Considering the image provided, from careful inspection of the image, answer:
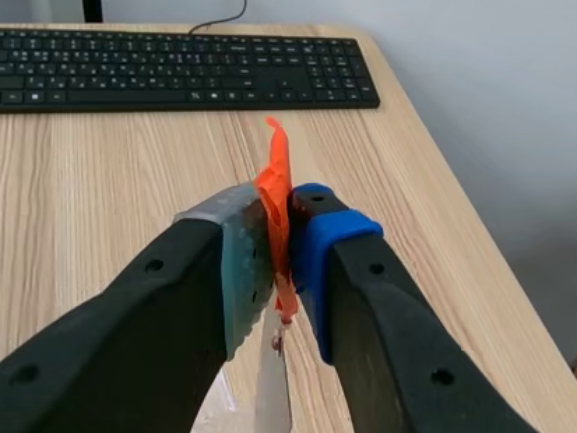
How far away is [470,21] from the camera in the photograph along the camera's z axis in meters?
0.647

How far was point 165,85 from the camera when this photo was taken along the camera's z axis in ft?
1.870

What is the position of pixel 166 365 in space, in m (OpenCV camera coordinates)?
(-0.019, 0.023, 0.087)

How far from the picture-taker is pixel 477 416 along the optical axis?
60mm

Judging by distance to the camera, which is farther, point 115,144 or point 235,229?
point 115,144

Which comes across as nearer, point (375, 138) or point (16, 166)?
point (16, 166)

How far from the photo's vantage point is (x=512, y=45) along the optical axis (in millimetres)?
644

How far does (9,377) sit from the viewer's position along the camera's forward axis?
6.6cm

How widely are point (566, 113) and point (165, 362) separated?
0.710m

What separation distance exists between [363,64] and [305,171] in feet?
0.606

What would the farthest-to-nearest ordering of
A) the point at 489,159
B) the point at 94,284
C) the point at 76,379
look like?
the point at 489,159, the point at 94,284, the point at 76,379

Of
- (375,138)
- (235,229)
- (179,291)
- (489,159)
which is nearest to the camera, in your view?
(179,291)

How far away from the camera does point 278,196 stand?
0.401 feet

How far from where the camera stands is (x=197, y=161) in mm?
533

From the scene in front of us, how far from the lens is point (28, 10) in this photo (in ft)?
3.001

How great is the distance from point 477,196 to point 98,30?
1.870 ft

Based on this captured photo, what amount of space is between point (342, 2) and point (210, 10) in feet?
0.712

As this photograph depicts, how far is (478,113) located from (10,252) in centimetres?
57.8

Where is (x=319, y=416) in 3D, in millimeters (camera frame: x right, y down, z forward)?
(23, 144, 400)

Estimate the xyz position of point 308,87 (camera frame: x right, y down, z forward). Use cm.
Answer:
(2.2, -14.5, 60.7)

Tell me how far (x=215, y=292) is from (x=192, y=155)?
447 millimetres

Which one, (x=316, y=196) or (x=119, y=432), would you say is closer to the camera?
(x=119, y=432)

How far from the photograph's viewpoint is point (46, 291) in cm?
42.9
